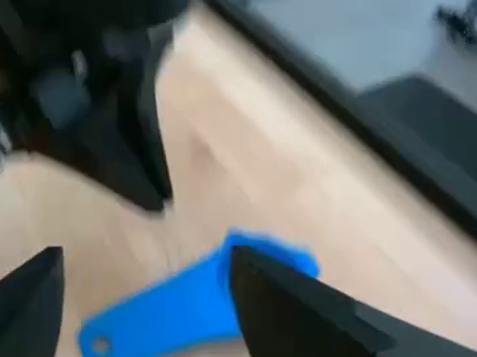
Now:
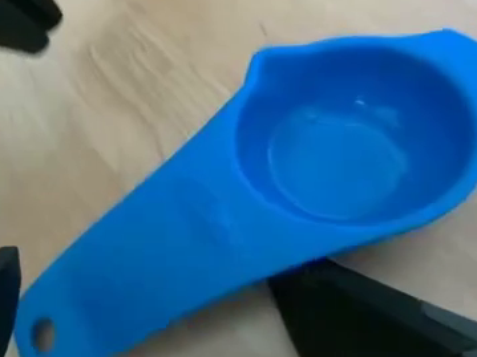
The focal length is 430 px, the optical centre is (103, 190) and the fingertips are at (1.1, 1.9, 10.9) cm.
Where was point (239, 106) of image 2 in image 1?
[217, 261]
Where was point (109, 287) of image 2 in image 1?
[145, 326]
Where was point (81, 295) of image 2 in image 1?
[128, 327]
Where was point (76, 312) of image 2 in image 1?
[123, 336]
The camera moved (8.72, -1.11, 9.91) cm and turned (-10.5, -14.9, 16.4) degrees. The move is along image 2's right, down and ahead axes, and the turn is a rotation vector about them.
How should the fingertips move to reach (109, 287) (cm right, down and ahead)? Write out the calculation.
Same point in image 1: (145, 326)
Lens distortion: small
Corrected for the turn = (145, 326) rotated by (10.5, 14.9, -16.4) degrees = (286, 216)
Shift in x = 286 − 109 = 177 px
Pixels from centre = 286 − 103 = 183 px
Depth = (focal length × move right − pixels from centre × move ahead) / shift = (430 × 8.72 − 183 × 9.91) / 177 = (3749.6 − 1813.53) / 177 = 1936.07 / 177 = 10.9 cm
Right of the camera = (x − centre x) × depth / focal length = (109 − 103) × 10.9 / 430 = 0.2 cm
Down from the camera = (y − centre y) × depth / focal length = (287 − 190) × 10.9 / 430 = 2.5 cm
From the fingertips = (right, down, depth) − fingertips = (0.2, 2.5, 10.9) − (1.1, 1.9, 10.9) = (-0.9, 0.6, 0.0) cm
Would closing now pinch that exact spot? yes
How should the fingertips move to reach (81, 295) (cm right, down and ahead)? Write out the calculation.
Same point in image 1: (128, 327)
Lens distortion: small
Corrected for the turn = (128, 327) rotated by (10.5, 14.9, -16.4) degrees = (268, 221)
Shift in x = 268 − 81 = 187 px
Pixels from centre = 268 − 103 = 165 px
Depth = (focal length × move right − pixels from centre × move ahead) / shift = (430 × 8.72 − 165 × 9.91) / 187 = (3749.6 − 1635.15) / 187 = 2114.45 / 187 = 11.3 cm
Right of the camera = (x − centre x) × depth / focal length = (81 − 103) × 11.3 / 430 = -0.6 cm
Down from the camera = (y − centre y) × depth / focal length = (295 − 190) × 11.3 / 430 = 2.8 cm
From the fingertips = (right, down, depth) − fingertips = (-0.6, 2.8, 11.3) − (1.1, 1.9, 10.9) = (-1.7, 0.9, 0.4) cm
Would closing now pinch that exact spot? yes
